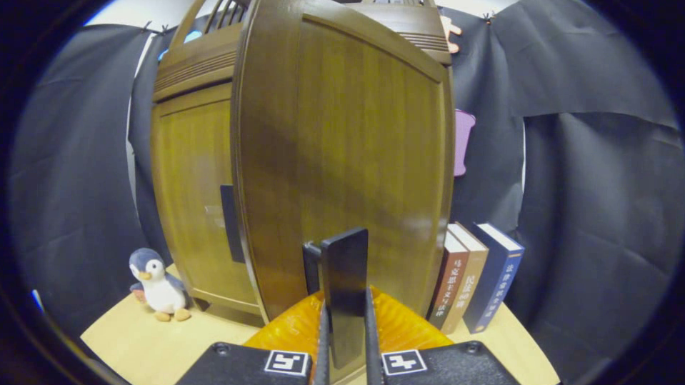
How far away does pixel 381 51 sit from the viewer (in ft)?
0.586

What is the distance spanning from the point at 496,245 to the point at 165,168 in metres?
0.680

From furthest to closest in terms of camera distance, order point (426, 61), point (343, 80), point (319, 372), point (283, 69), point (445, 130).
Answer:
point (445, 130), point (426, 61), point (343, 80), point (283, 69), point (319, 372)

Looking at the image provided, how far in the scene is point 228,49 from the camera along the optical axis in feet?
0.923

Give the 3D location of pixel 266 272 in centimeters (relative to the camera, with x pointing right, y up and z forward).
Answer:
(-5.3, -6.2, 14.2)

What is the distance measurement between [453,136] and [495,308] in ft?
1.390

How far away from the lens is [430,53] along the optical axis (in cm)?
25.4

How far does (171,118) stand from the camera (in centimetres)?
32.1

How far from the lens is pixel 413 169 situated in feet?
0.789

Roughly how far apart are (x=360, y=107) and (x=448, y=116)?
17.2 centimetres

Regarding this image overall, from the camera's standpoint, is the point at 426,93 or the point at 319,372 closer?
the point at 319,372

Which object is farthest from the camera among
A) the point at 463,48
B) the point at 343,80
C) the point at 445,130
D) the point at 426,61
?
the point at 463,48

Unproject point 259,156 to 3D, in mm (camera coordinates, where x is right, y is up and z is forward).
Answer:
(-50, 25, 130)

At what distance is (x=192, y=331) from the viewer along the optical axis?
383 millimetres

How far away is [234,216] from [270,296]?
0.211 m

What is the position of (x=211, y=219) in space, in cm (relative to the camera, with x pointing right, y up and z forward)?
(-23.9, -5.4, 36.3)

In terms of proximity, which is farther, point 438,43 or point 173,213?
point 173,213

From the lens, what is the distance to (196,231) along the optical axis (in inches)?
14.82

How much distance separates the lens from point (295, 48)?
0.411 feet

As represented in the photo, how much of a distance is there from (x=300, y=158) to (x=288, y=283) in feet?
0.335

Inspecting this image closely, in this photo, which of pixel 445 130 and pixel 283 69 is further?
pixel 445 130

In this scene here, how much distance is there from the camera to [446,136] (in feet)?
0.928

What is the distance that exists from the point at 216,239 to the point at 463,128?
0.923 metres
